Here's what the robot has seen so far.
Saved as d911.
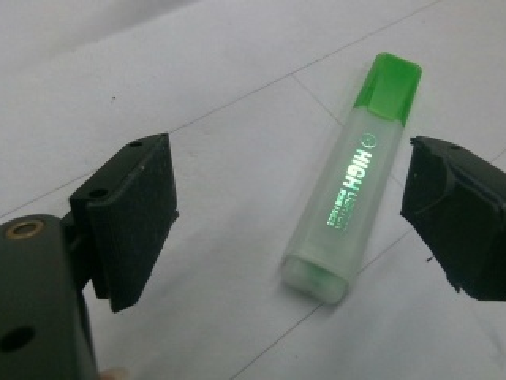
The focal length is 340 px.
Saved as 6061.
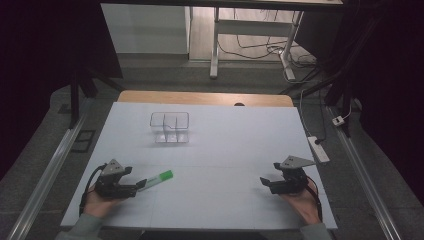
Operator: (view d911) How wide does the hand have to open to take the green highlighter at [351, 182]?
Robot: 2.5 centimeters
